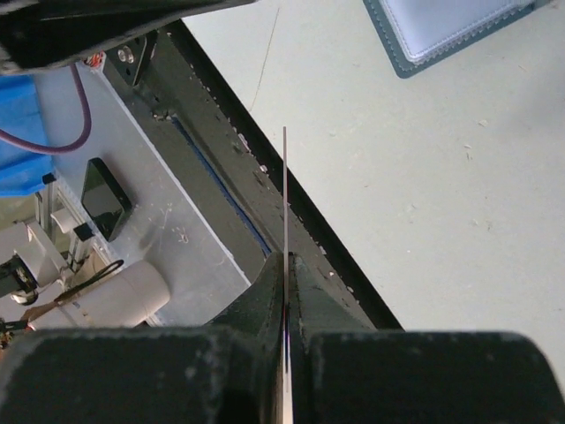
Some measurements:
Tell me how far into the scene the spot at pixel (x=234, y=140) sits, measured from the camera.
Approximately 295 mm.
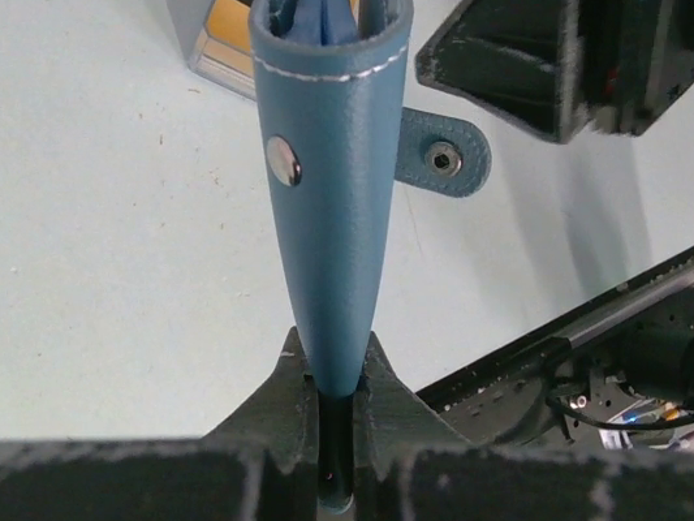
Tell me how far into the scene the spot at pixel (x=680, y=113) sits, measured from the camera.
Approximately 537 mm.
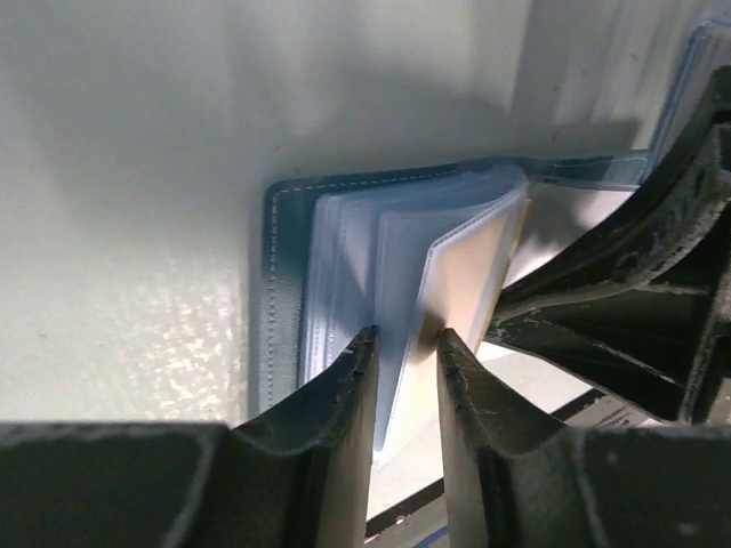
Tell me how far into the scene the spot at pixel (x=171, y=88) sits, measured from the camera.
Approximately 101 mm.
